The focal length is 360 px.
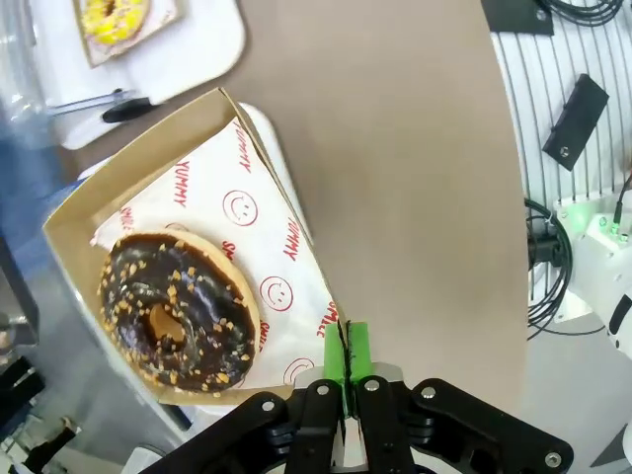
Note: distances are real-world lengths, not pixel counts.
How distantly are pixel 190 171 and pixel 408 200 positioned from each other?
0.283 metres

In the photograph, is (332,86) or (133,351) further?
(332,86)

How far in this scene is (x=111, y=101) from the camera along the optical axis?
31.8cm

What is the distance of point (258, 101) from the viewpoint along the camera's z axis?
363 mm

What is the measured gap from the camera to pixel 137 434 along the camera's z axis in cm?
251.7

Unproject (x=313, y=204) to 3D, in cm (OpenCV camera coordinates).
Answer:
(-0.2, -4.2, 40.6)

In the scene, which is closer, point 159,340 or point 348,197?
point 159,340

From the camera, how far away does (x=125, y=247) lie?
0.504ft

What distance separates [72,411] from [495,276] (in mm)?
3820

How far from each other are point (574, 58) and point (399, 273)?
43.4 centimetres

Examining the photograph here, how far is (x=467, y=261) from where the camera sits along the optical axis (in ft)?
1.336

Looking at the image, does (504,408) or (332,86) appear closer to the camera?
(332,86)

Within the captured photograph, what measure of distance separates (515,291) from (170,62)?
506 millimetres

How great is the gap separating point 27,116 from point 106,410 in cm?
311.4

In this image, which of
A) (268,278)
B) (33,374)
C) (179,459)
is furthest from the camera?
(33,374)

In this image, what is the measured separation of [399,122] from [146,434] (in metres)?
3.144

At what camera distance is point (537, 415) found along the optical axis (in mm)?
1579

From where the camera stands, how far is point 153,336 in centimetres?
16.9

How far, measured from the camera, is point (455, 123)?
343 mm

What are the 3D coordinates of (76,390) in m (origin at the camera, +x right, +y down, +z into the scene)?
(-2.090, 1.299, 2.451)

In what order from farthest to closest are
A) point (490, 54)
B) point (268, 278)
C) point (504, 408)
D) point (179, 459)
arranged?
1. point (504, 408)
2. point (490, 54)
3. point (268, 278)
4. point (179, 459)

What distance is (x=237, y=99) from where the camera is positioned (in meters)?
0.365

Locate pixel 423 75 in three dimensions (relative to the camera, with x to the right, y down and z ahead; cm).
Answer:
(11.0, -17.0, 32.7)
